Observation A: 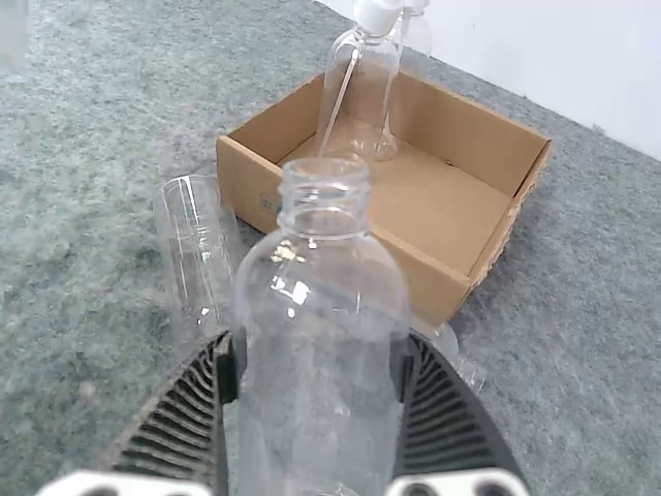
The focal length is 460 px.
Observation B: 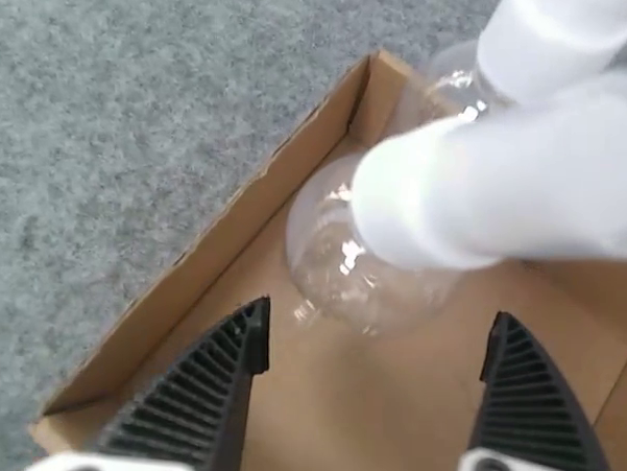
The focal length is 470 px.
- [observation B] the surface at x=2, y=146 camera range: 20.4 cm.
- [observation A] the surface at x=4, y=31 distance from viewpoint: 37.7 cm.
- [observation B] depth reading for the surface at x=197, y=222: 20.4 cm.
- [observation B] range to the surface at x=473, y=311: 22.0 cm.
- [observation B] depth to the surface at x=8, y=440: 18.1 cm.
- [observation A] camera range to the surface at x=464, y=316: 26.9 cm.
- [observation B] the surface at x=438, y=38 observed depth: 25.3 cm.
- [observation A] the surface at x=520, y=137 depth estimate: 31.8 cm.
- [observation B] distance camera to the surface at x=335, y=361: 20.9 cm.
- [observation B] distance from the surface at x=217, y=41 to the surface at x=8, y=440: 19.3 cm.
